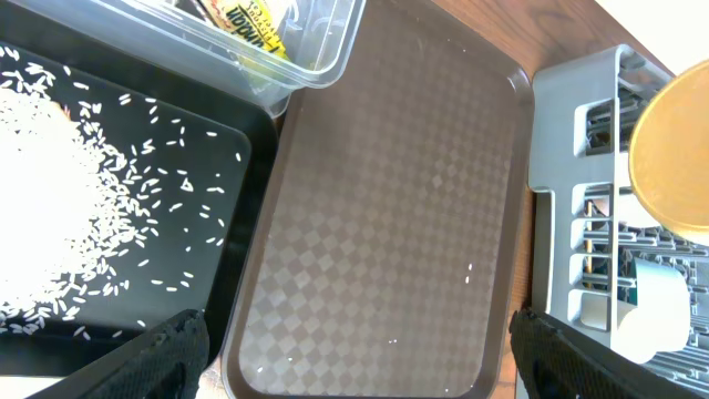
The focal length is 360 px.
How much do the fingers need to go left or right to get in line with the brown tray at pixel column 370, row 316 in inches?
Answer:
It's 0.5 in right.
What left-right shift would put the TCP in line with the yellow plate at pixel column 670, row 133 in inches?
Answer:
It's 12.2 in right.
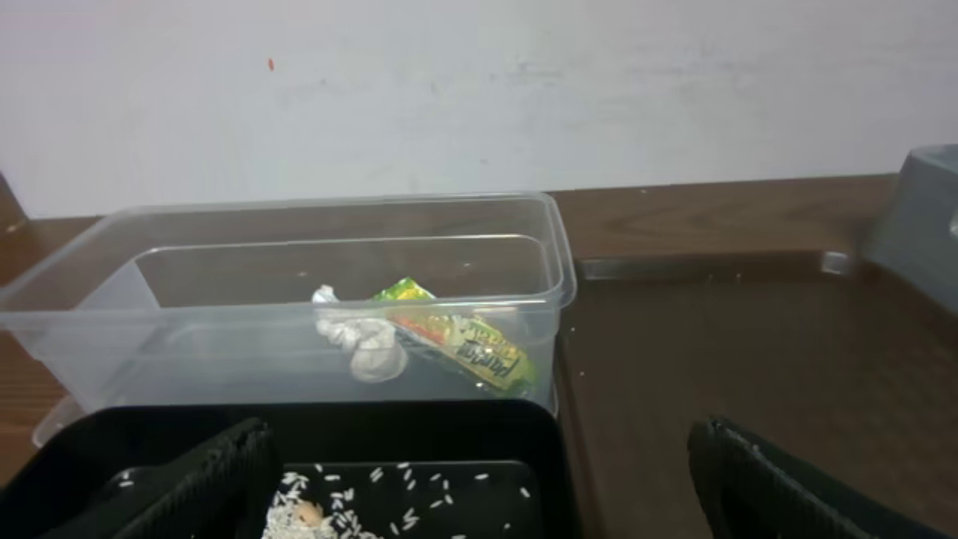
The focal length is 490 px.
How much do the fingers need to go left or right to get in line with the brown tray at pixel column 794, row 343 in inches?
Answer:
It's 9.0 in right.
